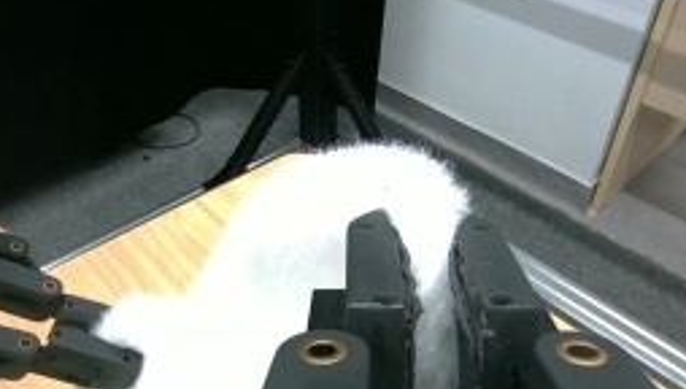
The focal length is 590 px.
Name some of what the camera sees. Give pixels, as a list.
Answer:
- hat (244,290)

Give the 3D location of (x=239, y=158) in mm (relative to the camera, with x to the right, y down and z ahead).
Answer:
(-273, -96, 1581)

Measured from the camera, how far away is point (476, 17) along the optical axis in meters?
1.475

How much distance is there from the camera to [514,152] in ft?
5.137

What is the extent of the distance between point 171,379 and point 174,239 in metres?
0.344

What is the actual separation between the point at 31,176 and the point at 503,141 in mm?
1203

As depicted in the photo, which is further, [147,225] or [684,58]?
[684,58]

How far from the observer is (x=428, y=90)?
1.714m

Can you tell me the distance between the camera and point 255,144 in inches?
62.21

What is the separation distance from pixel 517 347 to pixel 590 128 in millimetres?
1434

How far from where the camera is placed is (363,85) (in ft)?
4.999

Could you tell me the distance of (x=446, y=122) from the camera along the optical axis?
1.704m

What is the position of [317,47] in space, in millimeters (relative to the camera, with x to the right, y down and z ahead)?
(-61, -365, 1482)

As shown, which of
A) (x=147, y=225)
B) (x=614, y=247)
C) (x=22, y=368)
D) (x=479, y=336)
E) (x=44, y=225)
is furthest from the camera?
(x=44, y=225)

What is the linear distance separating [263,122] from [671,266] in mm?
1060

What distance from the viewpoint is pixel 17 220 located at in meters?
1.492

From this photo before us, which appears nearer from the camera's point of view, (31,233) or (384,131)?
(31,233)

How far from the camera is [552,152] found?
1.489 metres
